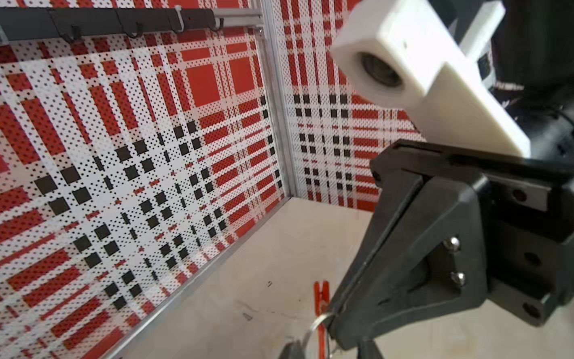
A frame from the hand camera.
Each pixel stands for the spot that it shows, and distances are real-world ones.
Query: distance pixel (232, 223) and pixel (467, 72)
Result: 70.6 cm or so.
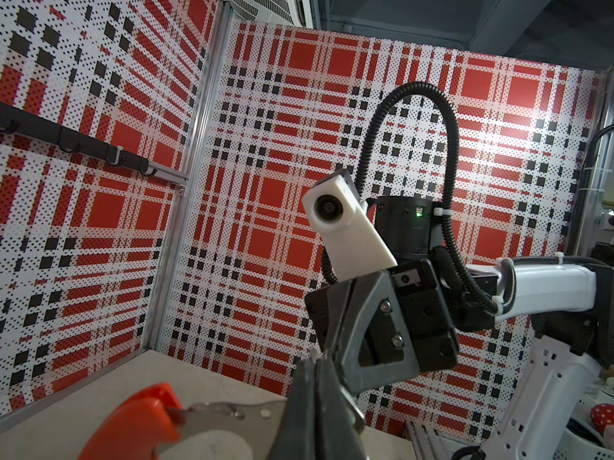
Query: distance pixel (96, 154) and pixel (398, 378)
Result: 57.5 cm or so.
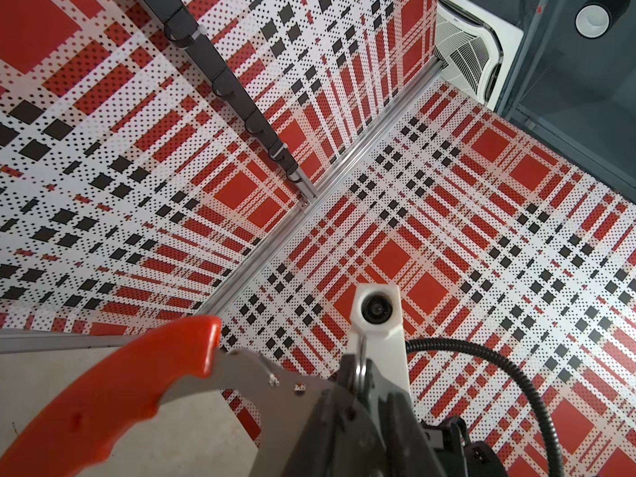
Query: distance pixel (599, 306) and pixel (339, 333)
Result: 57.1 cm or so.
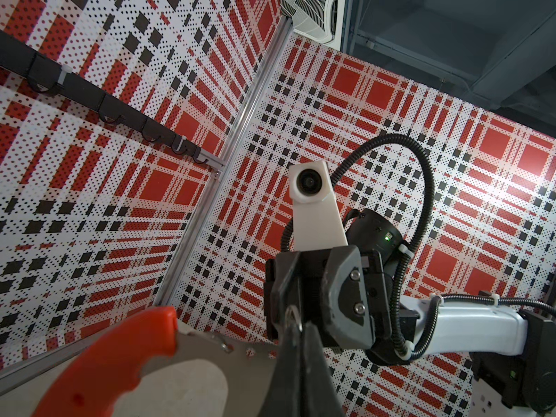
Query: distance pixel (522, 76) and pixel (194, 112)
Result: 295.3 cm or so.
